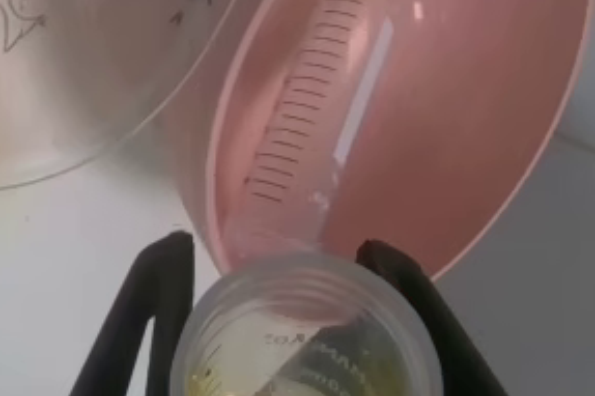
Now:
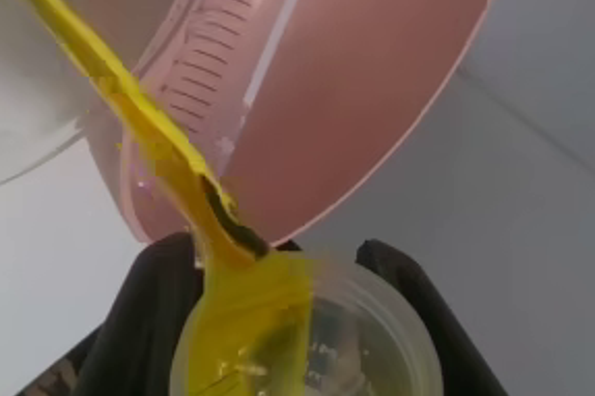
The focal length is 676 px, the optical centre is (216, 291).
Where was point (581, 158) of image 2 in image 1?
out of view
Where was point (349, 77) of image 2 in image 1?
[445, 134]
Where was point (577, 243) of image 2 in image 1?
out of view
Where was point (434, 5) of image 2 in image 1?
[521, 49]
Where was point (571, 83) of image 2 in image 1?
out of view
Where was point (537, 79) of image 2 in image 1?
out of view
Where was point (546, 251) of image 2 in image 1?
out of view
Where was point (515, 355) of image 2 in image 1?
out of view
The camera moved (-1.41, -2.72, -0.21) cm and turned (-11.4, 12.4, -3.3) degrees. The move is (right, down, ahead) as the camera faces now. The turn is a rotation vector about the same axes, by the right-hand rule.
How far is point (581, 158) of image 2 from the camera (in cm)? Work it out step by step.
Same point in image 1: out of view, so can't triangulate
Depth by eye ≈ 36.4 cm
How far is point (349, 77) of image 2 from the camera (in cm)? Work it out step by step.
Same point in image 1: (445, 134)
Lens distortion: small
Without the rotation = (445, 134) rotated by (11.4, -12.4, 3.3) degrees = (313, 5)
Shift in y = 5 - 77 = -72 px
Pixels from centre = 5 - 291 = -286 px
Depth = (focal length × move down - pixels from centre × move ahead) / shift = (676 × (-2.72) - (-286) × (-0.21)) / (-72) = (-1838.72 - 60.06) / (-72) = -1898.78 / (-72) = 26.4 cm
